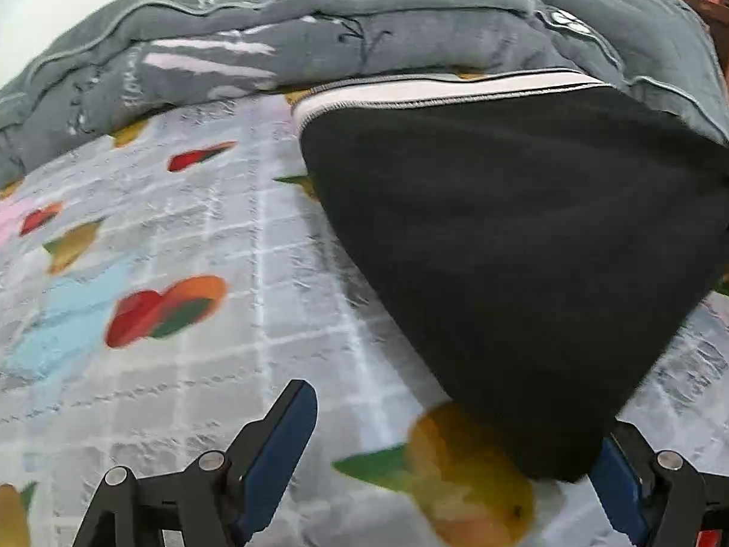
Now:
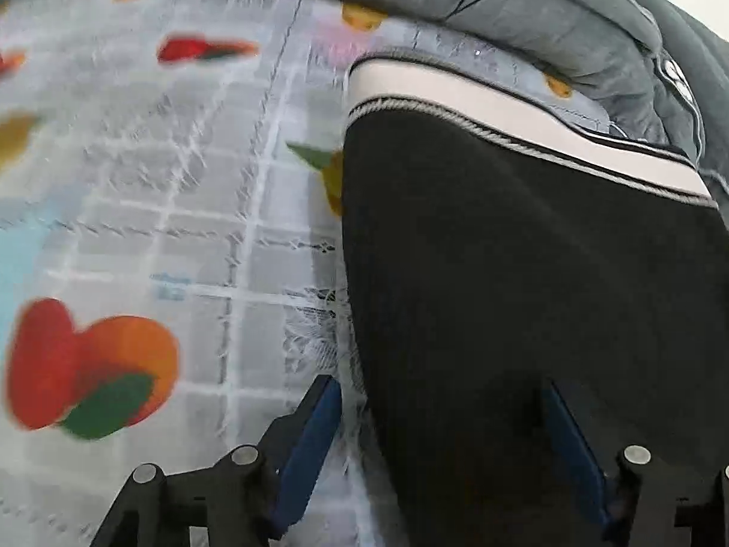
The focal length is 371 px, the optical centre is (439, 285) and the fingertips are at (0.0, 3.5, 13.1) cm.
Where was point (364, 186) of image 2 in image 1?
[325, 173]
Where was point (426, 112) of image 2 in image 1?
[338, 109]
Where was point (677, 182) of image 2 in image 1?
[561, 81]
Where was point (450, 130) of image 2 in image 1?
[361, 113]
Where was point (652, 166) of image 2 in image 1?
[535, 80]
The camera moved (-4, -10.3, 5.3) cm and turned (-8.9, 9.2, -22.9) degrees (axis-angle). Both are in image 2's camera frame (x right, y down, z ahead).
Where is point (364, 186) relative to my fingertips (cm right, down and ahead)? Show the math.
Match in image 1: (325, 173)
Lens distortion: too large to triangulate
Depth ≈ 13.6 cm
Right of the camera ≈ -2.9 cm
Down from the camera ≈ -3.8 cm
From the fingertips = (right, down, depth) − fingertips = (-2.9, -3.8, 13.6) − (0.0, 3.5, 13.1) = (-2.9, -7.3, 0.5) cm
Between the fingers? no
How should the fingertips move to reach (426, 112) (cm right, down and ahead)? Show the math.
Match in image 1: (338, 109)
Lens distortion: too large to triangulate
Depth ≈ 15.0 cm
Right of the camera ≈ -0.6 cm
Down from the camera ≈ -7.6 cm
From the fingertips = (right, down, depth) − fingertips = (-0.6, -7.6, 15.0) − (0.0, 3.5, 13.1) = (-0.6, -11.1, 1.9) cm
Between the fingers? no
